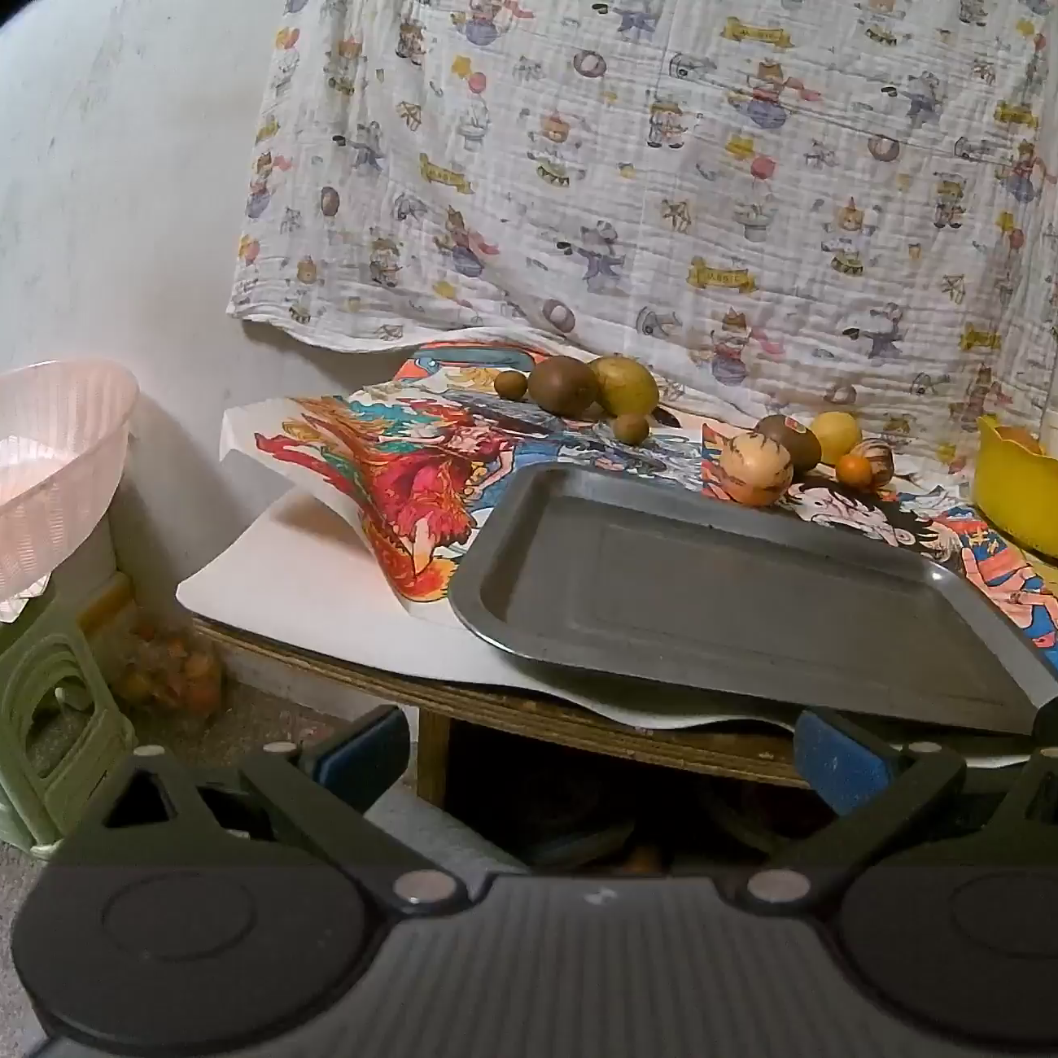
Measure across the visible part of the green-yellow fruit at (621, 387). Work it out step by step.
Actual size ≈ 5.3 cm
Endpoints: (598, 393), (654, 379)
Size in the image = √((654 − 598)² + (393 − 379)²) = 58 px
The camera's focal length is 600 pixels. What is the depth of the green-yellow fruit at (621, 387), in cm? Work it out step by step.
Distance = focal length × actual size ÷ size in the image = 600 × 5.3 ÷ 58 = 54.8 cm
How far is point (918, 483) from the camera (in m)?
0.62
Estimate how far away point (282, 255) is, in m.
0.57
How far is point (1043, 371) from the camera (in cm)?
56.4
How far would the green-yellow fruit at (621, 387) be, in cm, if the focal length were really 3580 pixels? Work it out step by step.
Distance = focal length × actual size ÷ size in the image = 3580 × 5.3 ÷ 58 = 327.1 cm
